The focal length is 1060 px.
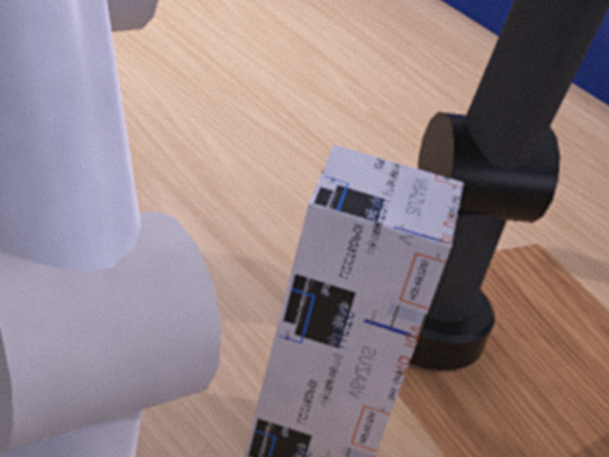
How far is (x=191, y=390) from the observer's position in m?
0.470

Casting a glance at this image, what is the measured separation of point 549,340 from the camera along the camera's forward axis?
840 millimetres

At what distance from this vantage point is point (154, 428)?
67.6cm

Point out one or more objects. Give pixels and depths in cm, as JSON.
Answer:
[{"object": "box", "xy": [349, 322], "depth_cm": 58.1}]

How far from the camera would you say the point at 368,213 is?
550 millimetres

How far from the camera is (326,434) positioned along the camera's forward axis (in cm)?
62.9

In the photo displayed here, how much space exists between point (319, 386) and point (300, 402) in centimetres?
1.8

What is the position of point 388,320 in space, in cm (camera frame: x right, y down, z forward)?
(4.6, 5.0, 57.5)

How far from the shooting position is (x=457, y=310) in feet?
2.525

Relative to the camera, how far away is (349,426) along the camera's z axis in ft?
2.040

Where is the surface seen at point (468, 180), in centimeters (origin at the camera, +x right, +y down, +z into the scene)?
(10.7, -3.1, 69.3)

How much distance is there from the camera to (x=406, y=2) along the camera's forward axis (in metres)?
1.359
